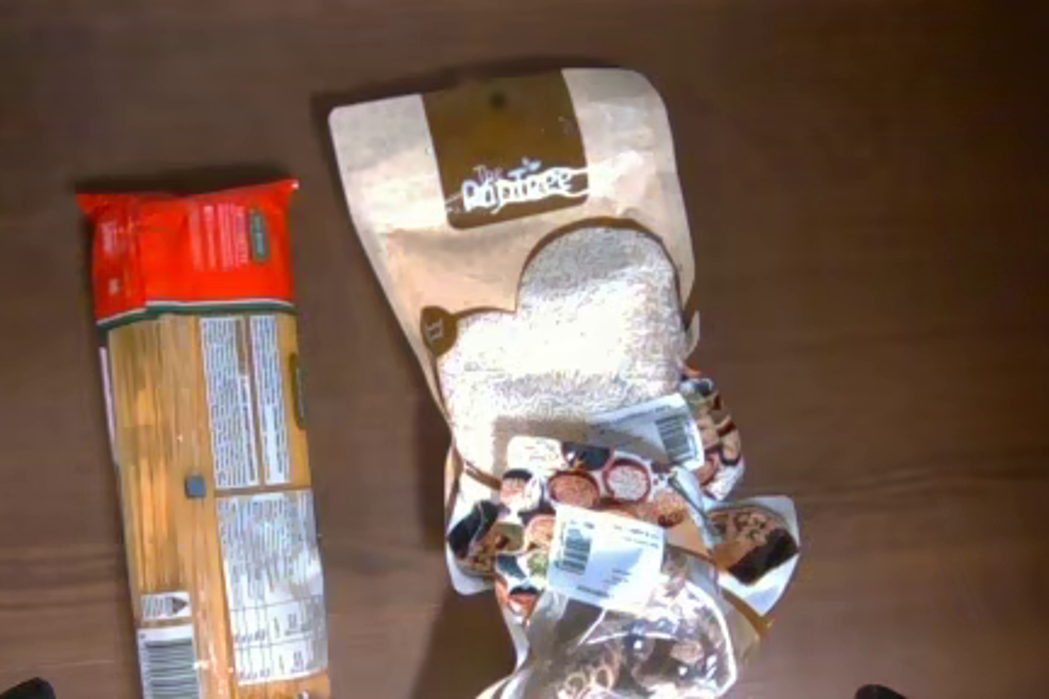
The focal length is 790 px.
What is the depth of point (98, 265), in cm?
34.7
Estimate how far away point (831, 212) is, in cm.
41.6
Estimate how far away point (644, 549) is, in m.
0.341
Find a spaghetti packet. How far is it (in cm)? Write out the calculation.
Position in the image: (217, 513)
Opposite edges: (125, 525), (311, 509)
Span in the image = √((311 - 125)² + (525 - 509)²) = 187 px
True span ≈ 8.0 cm
Distance = focal length × true span / span in the image = 790 × 8.0 / 187 = 33.8 cm
